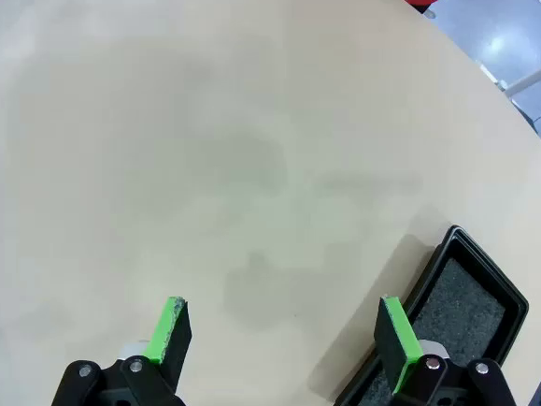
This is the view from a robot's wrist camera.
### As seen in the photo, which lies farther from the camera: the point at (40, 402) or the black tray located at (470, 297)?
the black tray located at (470, 297)

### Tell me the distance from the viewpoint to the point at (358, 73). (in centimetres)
28.9 cm

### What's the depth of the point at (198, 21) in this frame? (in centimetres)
27.5 cm

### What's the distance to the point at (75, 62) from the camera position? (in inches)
9.9 in

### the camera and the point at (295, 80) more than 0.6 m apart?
no

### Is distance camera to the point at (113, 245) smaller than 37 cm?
yes

